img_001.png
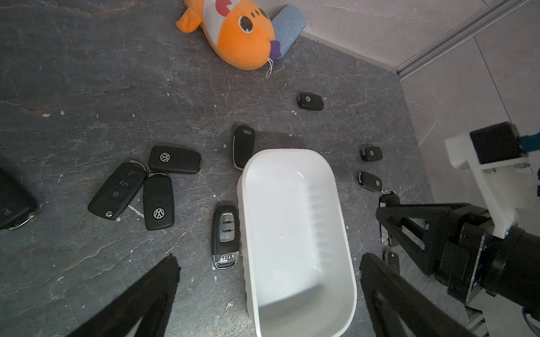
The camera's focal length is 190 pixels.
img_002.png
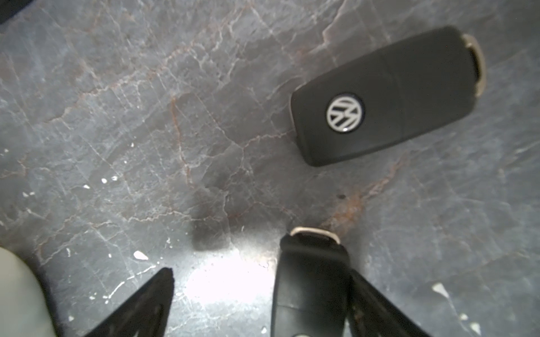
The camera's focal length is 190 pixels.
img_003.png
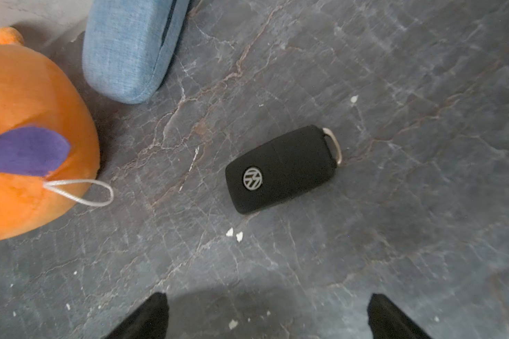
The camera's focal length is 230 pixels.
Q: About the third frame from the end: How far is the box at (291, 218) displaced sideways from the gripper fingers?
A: The horizontal offset in the image from the tool tip to the box at (291, 218) is 40 millimeters right.
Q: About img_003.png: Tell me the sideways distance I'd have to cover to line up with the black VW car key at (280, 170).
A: I need to move sideways to line up with the black VW car key at (280, 170), and the move is 4 millimeters right.
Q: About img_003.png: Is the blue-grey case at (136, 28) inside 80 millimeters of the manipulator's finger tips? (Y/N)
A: N
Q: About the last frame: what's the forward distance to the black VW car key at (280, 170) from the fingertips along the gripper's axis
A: For the fingertips to be even with the black VW car key at (280, 170), the arm must advance 55 millimeters.
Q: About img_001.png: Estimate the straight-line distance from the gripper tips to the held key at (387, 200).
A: From the fingertips, the distance to the held key at (387, 200) comes to 224 millimeters.
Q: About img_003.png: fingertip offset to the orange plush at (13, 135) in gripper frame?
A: In the tool frame, the orange plush at (13, 135) is offset from the fingertips by 132 millimeters left, 50 millimeters up and 50 millimeters forward.
